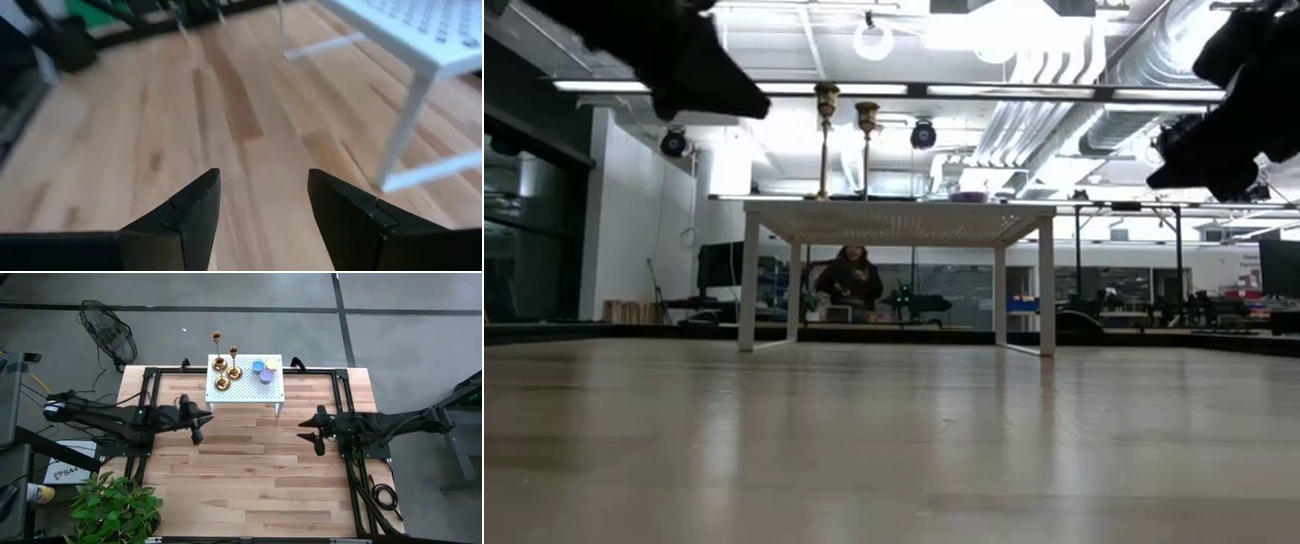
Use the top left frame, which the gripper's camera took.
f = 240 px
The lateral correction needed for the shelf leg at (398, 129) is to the right.
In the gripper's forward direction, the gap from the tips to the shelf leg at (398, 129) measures 9 cm.
